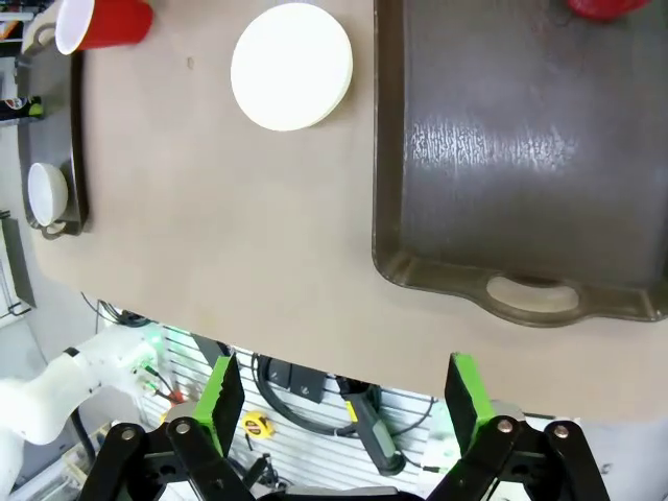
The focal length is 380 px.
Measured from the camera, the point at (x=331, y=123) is 0.33 m away.
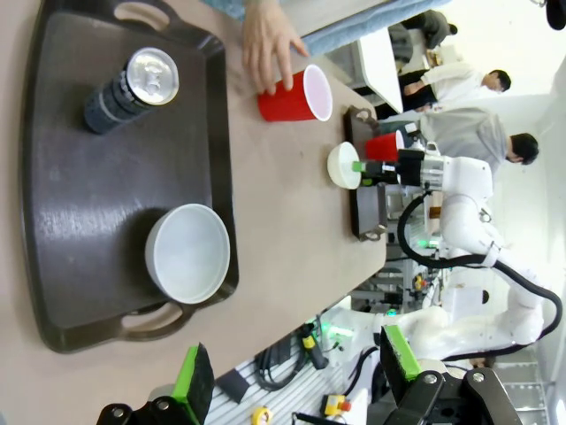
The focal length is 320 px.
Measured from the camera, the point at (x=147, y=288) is 0.37 m away.
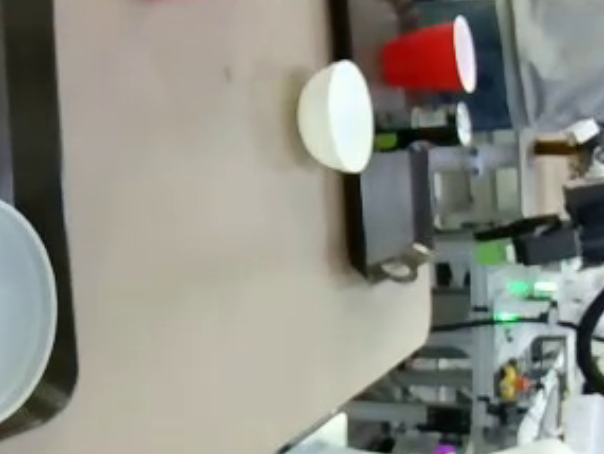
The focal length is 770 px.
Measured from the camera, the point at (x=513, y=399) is 2.82 m away.
